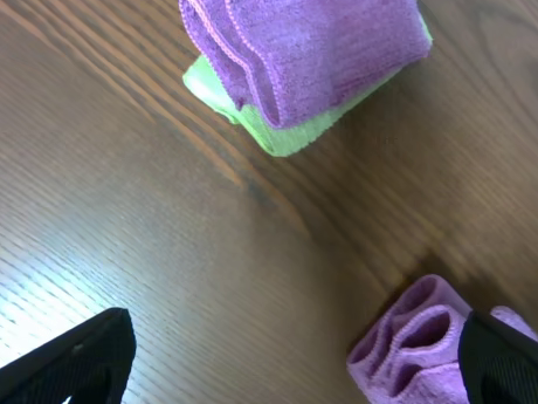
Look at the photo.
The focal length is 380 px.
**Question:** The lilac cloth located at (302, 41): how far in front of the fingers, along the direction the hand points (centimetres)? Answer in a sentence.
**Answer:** Measured along the approach axis, the fingertips are short of the lilac cloth located at (302, 41) by 16.4 cm.

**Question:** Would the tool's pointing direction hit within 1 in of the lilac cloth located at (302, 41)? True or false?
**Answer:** false

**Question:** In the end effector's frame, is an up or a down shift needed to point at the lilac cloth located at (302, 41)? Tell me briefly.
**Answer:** You'd move up.

